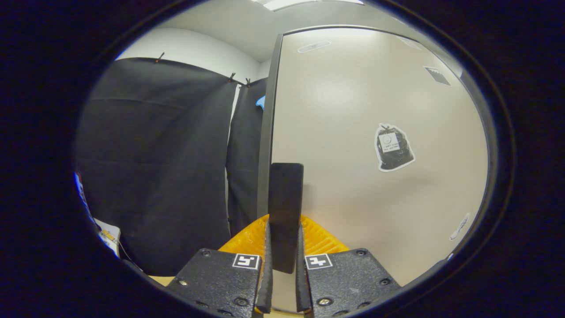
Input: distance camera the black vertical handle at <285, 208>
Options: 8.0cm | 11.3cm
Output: 11.3cm
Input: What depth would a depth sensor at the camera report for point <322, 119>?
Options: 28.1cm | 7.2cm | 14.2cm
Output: 14.2cm
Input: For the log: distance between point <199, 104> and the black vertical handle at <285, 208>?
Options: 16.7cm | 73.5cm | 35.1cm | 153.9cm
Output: 73.5cm
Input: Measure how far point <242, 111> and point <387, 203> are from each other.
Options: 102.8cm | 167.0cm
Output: 102.8cm
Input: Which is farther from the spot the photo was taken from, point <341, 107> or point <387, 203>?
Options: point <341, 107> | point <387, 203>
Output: point <341, 107>
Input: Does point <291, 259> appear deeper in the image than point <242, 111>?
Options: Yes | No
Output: No
